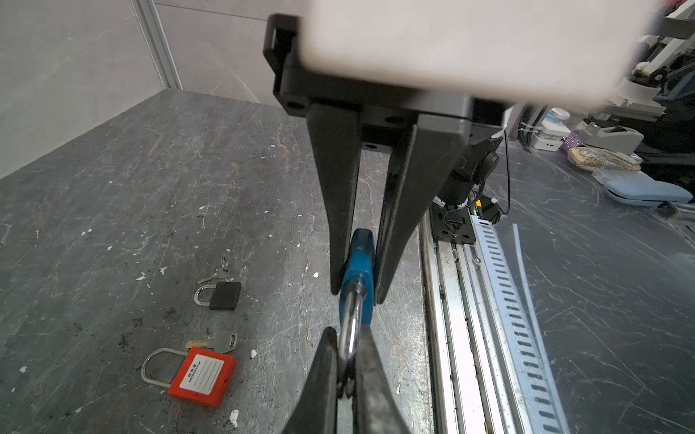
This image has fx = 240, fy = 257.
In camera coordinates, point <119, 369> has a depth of 249 millimetres.
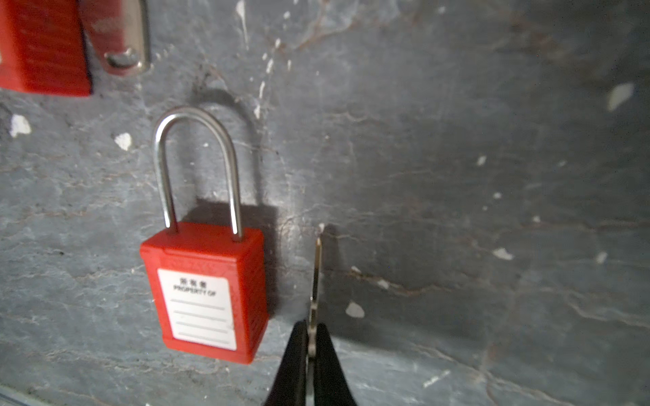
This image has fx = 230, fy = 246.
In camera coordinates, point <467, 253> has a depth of 79 millimetres.
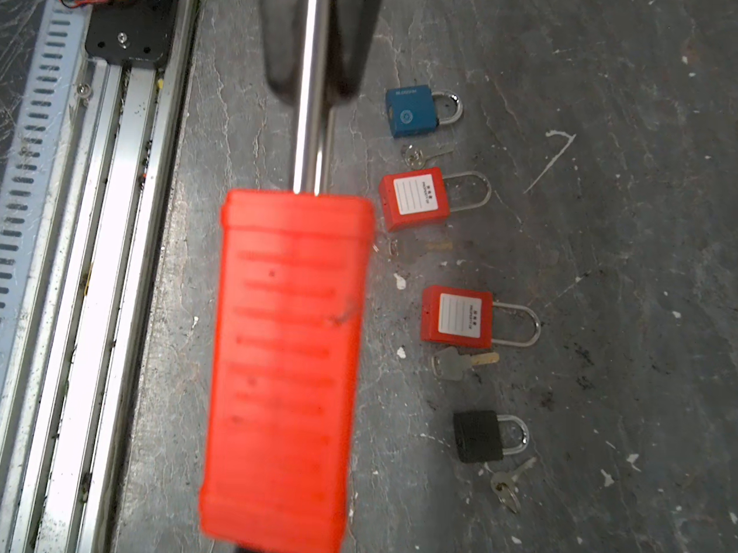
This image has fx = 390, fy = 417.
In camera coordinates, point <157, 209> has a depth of 300 millimetres.
